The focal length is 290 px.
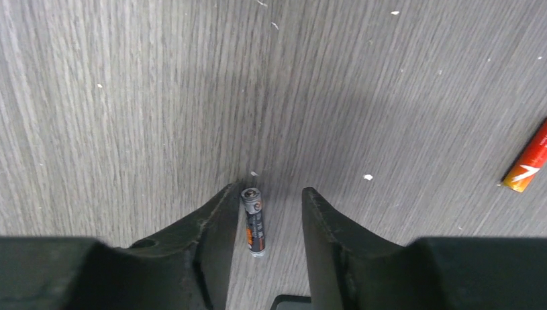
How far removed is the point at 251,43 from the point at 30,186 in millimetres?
124

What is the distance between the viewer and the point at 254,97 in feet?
0.42

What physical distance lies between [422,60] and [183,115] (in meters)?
0.11

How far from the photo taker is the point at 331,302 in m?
0.07

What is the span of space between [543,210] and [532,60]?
0.11 m

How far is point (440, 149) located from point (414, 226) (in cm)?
5.5

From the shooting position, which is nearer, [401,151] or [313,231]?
[313,231]

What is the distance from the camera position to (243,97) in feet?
0.42

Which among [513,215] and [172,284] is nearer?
[172,284]

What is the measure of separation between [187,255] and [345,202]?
118 millimetres

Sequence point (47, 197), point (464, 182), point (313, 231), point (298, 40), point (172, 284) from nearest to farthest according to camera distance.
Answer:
point (172, 284), point (313, 231), point (298, 40), point (47, 197), point (464, 182)

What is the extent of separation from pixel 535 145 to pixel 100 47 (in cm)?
21.5

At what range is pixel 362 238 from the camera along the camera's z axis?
0.08 m

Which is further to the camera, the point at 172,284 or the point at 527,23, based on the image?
the point at 527,23

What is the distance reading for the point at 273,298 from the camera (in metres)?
0.20

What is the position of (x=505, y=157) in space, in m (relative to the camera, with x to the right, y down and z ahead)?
(0.131, 0.001, 0.162)

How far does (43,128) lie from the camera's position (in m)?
0.12

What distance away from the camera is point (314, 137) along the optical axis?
0.465 ft

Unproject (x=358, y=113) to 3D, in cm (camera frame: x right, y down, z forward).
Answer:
(4.0, -2.0, 13.8)

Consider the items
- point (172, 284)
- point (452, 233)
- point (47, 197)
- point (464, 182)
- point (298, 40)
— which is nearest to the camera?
point (172, 284)

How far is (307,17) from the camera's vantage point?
11.5 centimetres

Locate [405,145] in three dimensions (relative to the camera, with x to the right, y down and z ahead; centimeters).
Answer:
(6.9, -0.5, 15.0)

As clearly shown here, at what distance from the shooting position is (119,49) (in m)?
0.11
